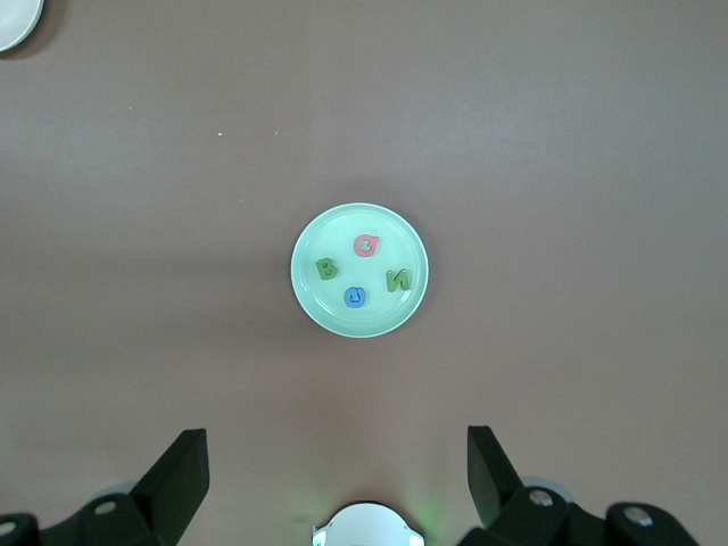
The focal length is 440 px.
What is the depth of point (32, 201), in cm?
66.1
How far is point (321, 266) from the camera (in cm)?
65.4
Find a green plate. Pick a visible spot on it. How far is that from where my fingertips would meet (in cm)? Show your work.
Where the fingertips would meet: pixel (337, 435), depth ≈ 16.4 cm
Green plate: pixel (360, 267), depth ≈ 65.5 cm
Forward = object depth − fingertip depth = 65.5 − 16.4 = 49.1 cm
Right of the fingertips ≈ 0.1 cm
Down from the fingertips ≈ -7.0 cm
Straight-line distance = √(forward² + right² + down²) = √(49.1² + 0.1² + (-7.0)²) = 49.6 cm
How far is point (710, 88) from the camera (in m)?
0.591
